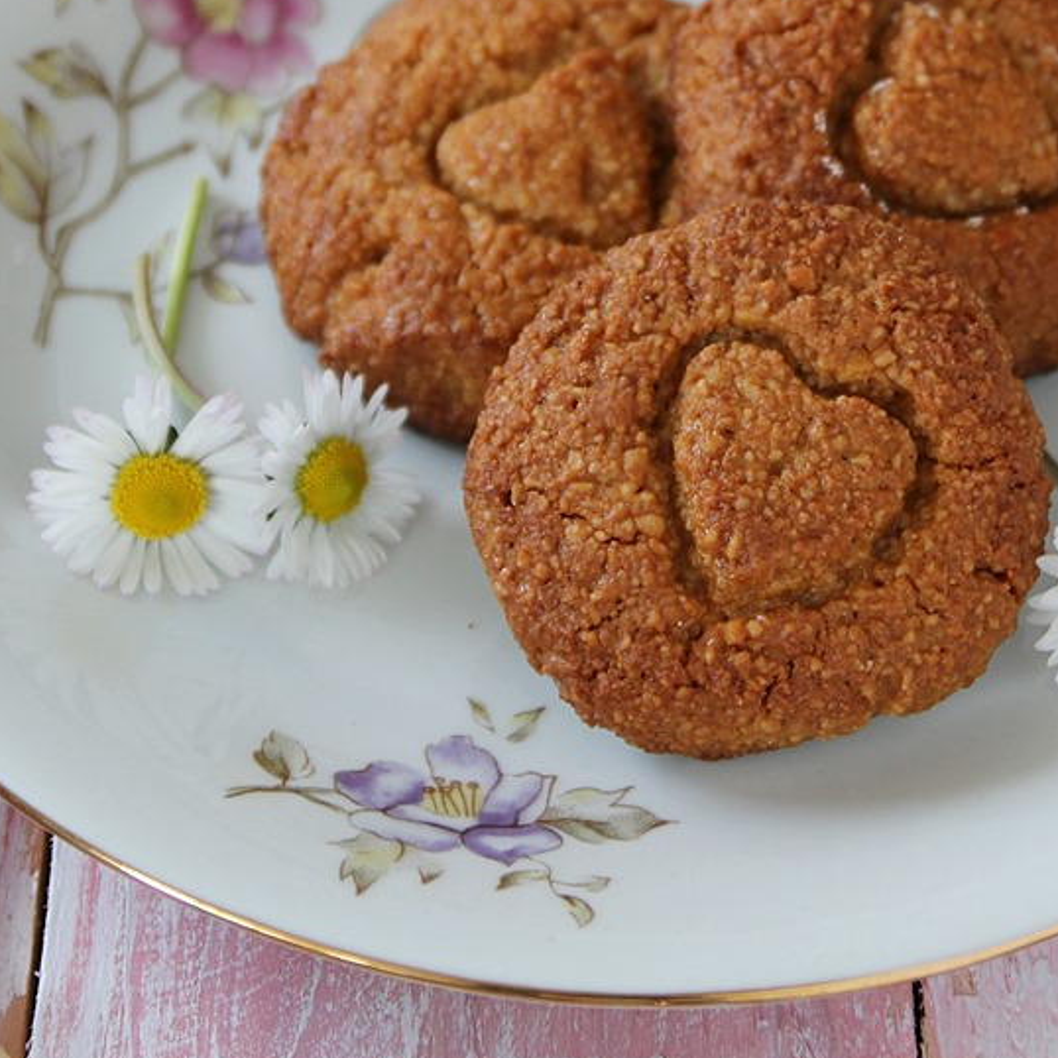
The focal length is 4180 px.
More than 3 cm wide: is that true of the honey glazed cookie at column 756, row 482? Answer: Yes
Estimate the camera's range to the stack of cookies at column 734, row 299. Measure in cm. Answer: Around 40.3 cm
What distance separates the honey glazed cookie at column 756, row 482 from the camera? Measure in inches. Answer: Around 15.5 in
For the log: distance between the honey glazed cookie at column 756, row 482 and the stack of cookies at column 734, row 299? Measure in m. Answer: Around 0.019 m
